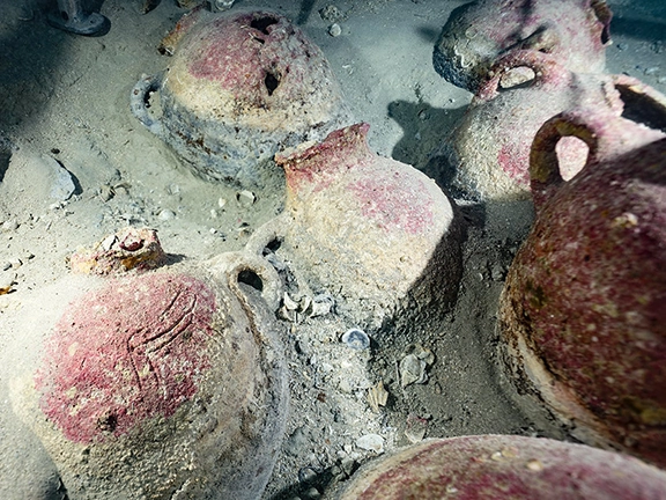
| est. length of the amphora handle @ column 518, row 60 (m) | 0.140 |
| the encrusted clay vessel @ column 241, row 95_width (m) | 0.381 |
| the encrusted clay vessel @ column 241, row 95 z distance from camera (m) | 0.887 |
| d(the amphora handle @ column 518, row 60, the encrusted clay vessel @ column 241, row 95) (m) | 0.494 |
